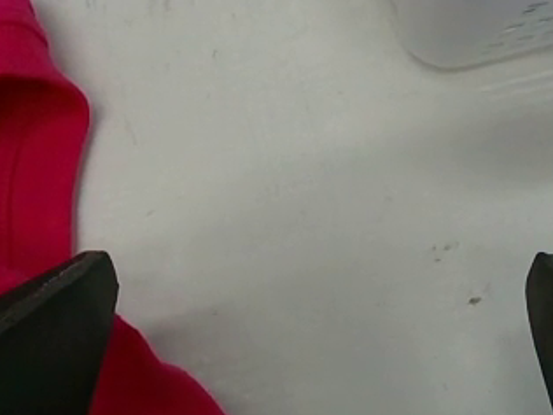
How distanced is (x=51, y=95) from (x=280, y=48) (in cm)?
7.6

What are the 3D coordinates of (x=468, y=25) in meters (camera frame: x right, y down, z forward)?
(0.053, -0.051, 0.186)

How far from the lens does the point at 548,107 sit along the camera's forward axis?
22.6 cm

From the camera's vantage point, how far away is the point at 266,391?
0.186 meters

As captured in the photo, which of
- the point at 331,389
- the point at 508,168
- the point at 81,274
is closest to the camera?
the point at 81,274

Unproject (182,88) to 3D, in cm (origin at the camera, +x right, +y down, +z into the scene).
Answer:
(-3.0, -3.9, 22.4)

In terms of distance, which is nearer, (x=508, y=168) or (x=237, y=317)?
(x=237, y=317)

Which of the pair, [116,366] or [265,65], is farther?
[265,65]

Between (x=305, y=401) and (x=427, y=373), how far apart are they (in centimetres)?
3.5

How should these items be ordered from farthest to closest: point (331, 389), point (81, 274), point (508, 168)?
point (508, 168) > point (331, 389) > point (81, 274)

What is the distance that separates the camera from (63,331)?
0.126m

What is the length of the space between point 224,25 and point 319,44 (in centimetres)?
3.3

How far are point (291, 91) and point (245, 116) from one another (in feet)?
0.058

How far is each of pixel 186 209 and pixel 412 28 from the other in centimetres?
8.7

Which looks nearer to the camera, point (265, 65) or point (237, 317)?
point (237, 317)

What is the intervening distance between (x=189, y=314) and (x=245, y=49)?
0.091 metres

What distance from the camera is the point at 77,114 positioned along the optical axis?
0.211 meters

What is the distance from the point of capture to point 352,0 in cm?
24.2

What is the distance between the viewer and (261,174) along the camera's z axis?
21.2cm

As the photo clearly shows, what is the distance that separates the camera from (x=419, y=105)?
8.85 inches

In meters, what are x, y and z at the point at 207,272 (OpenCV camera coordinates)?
(-0.019, 0.018, 0.199)

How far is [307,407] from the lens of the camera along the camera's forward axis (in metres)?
0.185

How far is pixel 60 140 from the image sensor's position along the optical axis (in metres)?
0.208
